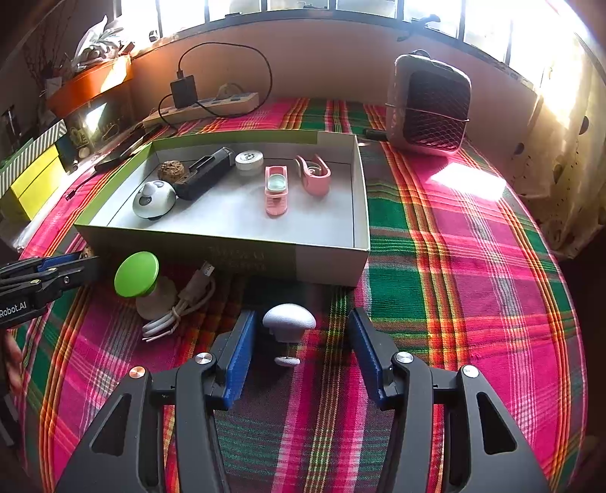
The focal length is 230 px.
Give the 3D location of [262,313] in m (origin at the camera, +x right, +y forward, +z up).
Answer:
(-0.022, 0.130, -0.034)

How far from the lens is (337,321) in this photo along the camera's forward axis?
0.13 m

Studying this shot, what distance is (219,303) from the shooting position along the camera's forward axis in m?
0.13

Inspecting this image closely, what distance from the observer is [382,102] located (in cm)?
40.9

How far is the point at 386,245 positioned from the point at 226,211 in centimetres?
12.8

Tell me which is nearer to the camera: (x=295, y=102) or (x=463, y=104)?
(x=463, y=104)

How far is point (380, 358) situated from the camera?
0.08 m

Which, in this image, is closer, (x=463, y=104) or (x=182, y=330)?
(x=182, y=330)

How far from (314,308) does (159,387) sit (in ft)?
0.30

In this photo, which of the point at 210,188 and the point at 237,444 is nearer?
the point at 237,444

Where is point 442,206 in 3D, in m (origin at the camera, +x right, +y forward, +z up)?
(0.137, 0.193, 0.046)

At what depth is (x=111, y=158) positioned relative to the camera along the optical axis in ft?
0.87

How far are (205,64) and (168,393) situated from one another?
60.4cm

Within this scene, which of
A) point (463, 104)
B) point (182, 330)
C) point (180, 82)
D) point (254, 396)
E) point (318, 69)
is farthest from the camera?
point (318, 69)

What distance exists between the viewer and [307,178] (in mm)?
185

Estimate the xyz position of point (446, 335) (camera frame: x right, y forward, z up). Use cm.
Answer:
(8.9, 11.7, -5.0)

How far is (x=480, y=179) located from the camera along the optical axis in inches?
9.42

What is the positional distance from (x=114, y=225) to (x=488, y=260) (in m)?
0.35

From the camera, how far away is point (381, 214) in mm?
184

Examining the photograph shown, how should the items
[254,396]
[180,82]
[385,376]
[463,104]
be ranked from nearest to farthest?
1. [385,376]
2. [254,396]
3. [463,104]
4. [180,82]

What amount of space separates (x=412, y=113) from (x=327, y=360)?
10.53 inches

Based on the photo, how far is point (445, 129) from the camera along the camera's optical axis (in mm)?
221

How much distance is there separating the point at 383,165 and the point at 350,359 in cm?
20.6
